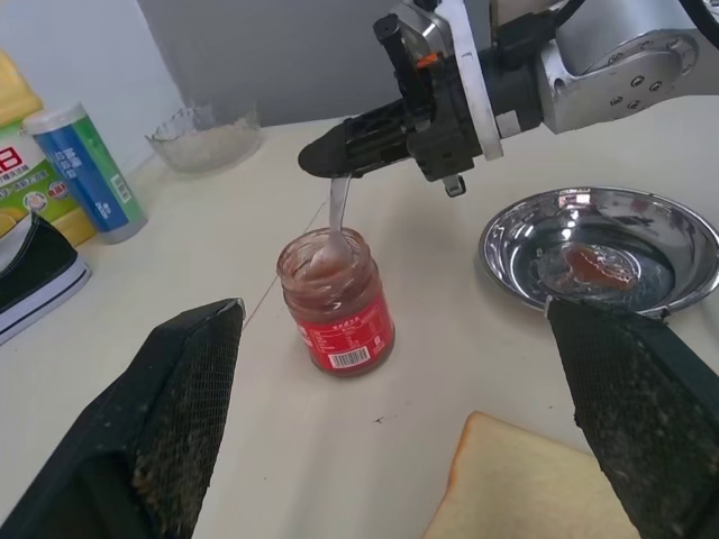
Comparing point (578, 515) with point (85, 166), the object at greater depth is point (85, 166).
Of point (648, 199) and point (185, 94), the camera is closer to point (648, 199).
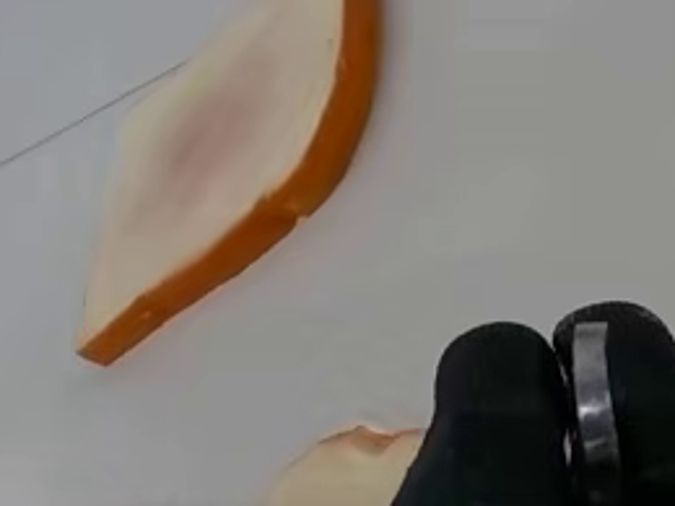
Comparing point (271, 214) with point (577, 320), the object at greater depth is point (271, 214).
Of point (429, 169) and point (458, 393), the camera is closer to point (458, 393).
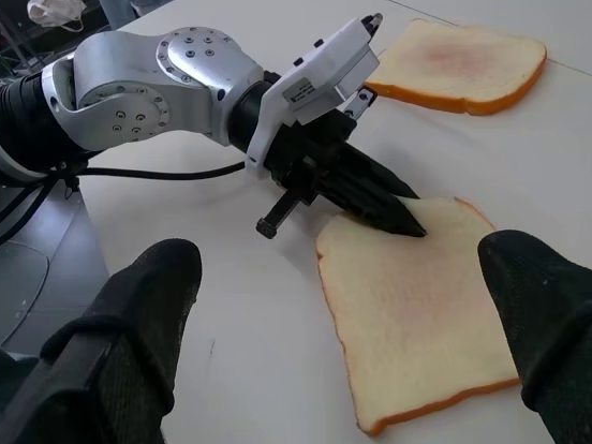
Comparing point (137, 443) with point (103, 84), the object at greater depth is point (103, 84).
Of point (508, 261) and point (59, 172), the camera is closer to point (508, 261).
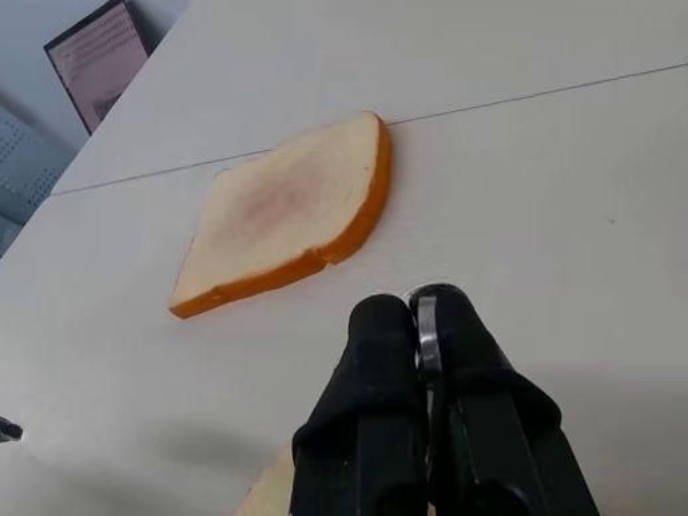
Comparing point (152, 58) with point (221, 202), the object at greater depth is point (152, 58).
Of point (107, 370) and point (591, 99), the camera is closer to point (591, 99).
